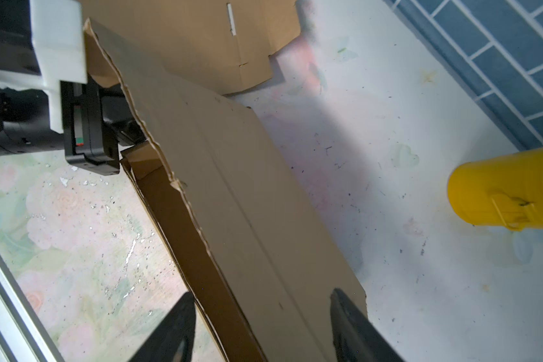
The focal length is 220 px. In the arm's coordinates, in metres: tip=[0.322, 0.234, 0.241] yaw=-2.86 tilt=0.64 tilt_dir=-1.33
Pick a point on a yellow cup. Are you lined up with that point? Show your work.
Yellow cup: at (496, 189)
Spot straight below the gripper: (256, 294)
Gap right in the image ≈ 0.304 m
Gap up in the image ≈ 0.067 m
Image right, in the arm's axes = (cos(yaw), sin(yaw)) = (cos(-2.86), sin(-2.86)) = (-0.961, -0.278)
Image up, in the arm's axes = (-sin(yaw), cos(yaw)) = (0.278, -0.961)
Move = gap right * image right + gap up * image up = 0.304 * (-0.961, -0.278) + 0.067 * (0.278, -0.961) = (-0.274, -0.149) m
New position = tip + move = (0.322, 0.234) + (-0.274, -0.149) = (0.048, 0.085) m
Distance to move = sqrt((-0.274)^2 + (-0.149)^2) = 0.312 m
Lined up (within 0.02 m)? 0.312 >= 0.02, so no
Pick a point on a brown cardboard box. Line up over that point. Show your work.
Brown cardboard box: at (167, 12)
Spot straight below the gripper: (256, 294)
Gap right in the image ≈ -0.143 m
Gap up in the image ≈ 0.350 m
Image right, in the arm's axes = (cos(yaw), sin(yaw)) = (cos(-2.86), sin(-2.86)) = (-0.961, -0.278)
Image up, in the arm's axes = (-sin(yaw), cos(yaw)) = (0.278, -0.961)
Move = gap right * image right + gap up * image up = -0.143 * (-0.961, -0.278) + 0.350 * (0.278, -0.961) = (0.235, -0.297) m
New position = tip + move = (0.322, 0.234) + (0.235, -0.297) = (0.557, -0.063) m
Distance to move = sqrt(0.235^2 + (-0.297)^2) = 0.379 m
Lined up already (within 0.02 m)? 0.379 >= 0.02, so no
